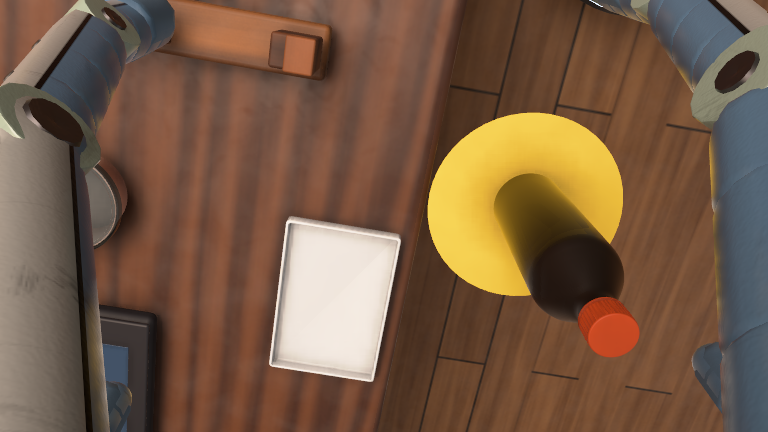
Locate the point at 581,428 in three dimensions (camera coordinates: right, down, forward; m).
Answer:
(0.595, 0.640, 1.728)

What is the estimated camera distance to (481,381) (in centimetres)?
167.7

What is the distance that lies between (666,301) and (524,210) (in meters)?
1.286

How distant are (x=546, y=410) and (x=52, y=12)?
1.610m

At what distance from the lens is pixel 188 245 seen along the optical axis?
24.26 inches

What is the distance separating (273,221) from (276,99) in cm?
12.8

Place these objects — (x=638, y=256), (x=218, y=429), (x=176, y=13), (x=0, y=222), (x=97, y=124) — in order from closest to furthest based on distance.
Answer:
1. (x=0, y=222)
2. (x=97, y=124)
3. (x=176, y=13)
4. (x=218, y=429)
5. (x=638, y=256)

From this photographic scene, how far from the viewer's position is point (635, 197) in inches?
58.10

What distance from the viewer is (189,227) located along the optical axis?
1.998 feet

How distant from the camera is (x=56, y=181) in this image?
0.063 metres

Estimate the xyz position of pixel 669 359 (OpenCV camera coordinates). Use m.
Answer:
(0.816, 0.410, 1.640)

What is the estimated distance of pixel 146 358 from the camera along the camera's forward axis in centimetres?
63.0

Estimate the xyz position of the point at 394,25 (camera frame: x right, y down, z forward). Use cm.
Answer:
(1.0, -17.8, 53.5)

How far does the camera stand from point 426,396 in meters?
1.699

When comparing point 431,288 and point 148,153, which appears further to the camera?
point 431,288

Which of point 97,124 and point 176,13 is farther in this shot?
point 176,13

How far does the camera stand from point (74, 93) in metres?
0.080

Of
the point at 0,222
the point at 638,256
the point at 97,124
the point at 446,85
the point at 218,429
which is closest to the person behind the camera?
the point at 0,222

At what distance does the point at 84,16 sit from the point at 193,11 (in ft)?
1.478

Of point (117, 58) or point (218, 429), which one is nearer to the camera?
point (117, 58)

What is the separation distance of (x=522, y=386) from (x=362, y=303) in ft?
3.941

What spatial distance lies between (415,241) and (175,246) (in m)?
0.258

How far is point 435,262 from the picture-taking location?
60.98 inches
